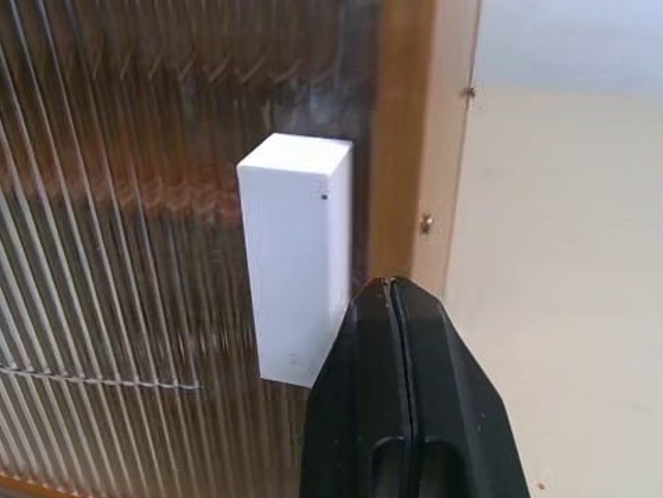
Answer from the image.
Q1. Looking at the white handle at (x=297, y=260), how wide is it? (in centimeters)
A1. The width of the white handle at (x=297, y=260) is 1.9 centimeters.

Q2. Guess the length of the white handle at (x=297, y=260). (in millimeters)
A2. The maximum extent of the white handle at (x=297, y=260) is roughly 51 millimeters.

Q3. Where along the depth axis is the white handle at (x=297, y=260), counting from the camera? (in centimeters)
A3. The white handle at (x=297, y=260) has a depth from the camera of 9.9 centimeters.

